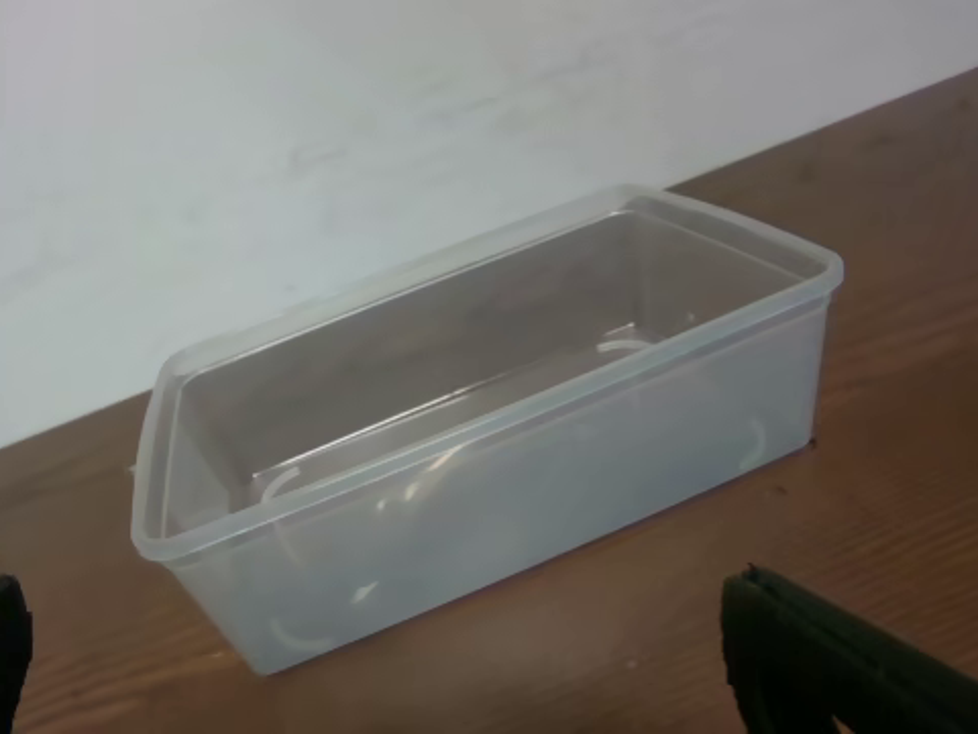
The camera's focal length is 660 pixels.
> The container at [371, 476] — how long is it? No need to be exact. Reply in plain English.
Along its longest axis, the container at [371, 476] measures 0.31 metres.
